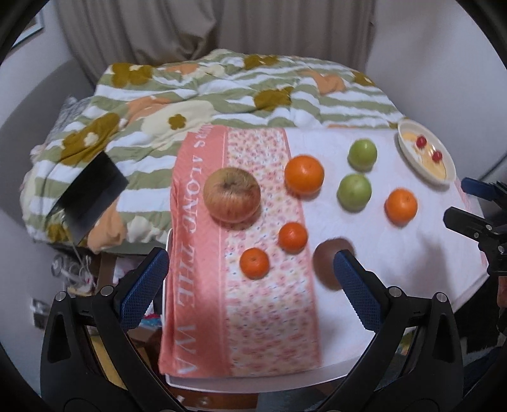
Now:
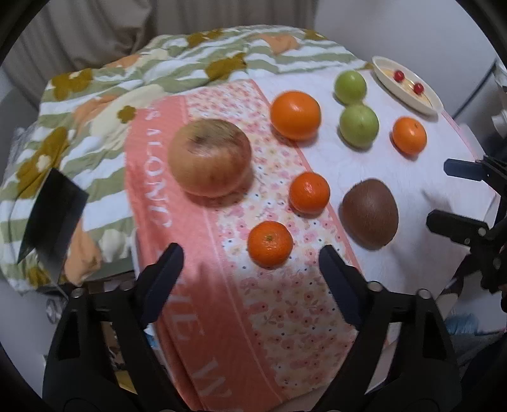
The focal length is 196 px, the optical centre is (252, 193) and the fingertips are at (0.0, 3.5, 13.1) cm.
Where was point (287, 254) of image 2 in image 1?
[264, 273]
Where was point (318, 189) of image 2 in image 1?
[297, 236]
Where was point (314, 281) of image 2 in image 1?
[278, 297]
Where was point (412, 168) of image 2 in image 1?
[395, 234]
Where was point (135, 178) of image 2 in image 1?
[177, 192]
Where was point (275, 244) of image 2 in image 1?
[256, 264]
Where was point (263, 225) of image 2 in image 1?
[251, 250]
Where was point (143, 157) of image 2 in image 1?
[186, 177]
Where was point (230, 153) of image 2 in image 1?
[243, 200]
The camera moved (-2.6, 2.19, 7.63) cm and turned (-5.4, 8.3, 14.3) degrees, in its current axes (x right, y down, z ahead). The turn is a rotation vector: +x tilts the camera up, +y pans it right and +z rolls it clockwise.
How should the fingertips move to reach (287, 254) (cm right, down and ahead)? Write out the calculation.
In image 1: (264, 273)
Lens distortion: small
Corrected for the turn = (264, 273) rotated by (5.4, -8.3, -14.3) degrees = (252, 250)
Disparity in x = 252 - 287 = -35 px
Pixels from centre = 252 - 252 = 0 px
Depth = (focal length * move right - pixels from centre * move ahead) / disparity = (196 * (-2.6) - 0 * 7.63) / (-35) = (-509.6 - 0) / (-35) = -509.6 / (-35) = 14.6 cm
Right of the camera ~ 2.7 cm
Down from the camera ~ 4.8 cm
From the fingertips = (right, down, depth) - fingertips = (2.7, 4.8, 14.6) - (0.0, 3.5, 13.1) = (2.7, 1.3, 1.5) cm
Between the fingers? maybe
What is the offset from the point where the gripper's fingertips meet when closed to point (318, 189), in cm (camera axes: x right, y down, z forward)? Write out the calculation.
In image 1: (297, 236)
Lens distortion: small
Corrected for the turn = (297, 236) rotated by (5.4, -8.3, -14.3) degrees = (274, 208)
Disparity in x = 274 - 318 = -44 px
Pixels from centre = 274 - 252 = 22 px
Depth = (focal length * move right - pixels from centre * move ahead) / disparity = (196 * (-2.6) - 22 * 7.63) / (-44) = (-509.6 - 167.86) / (-44) = -677.46 / (-44) = 15.4 cm
Right of the camera ~ 5.4 cm
Down from the camera ~ -0.4 cm
From the fingertips = (right, down, depth) - fingertips = (5.4, -0.4, 15.4) - (0.0, 3.5, 13.1) = (5.4, -3.9, 2.3) cm
Between the fingers? no
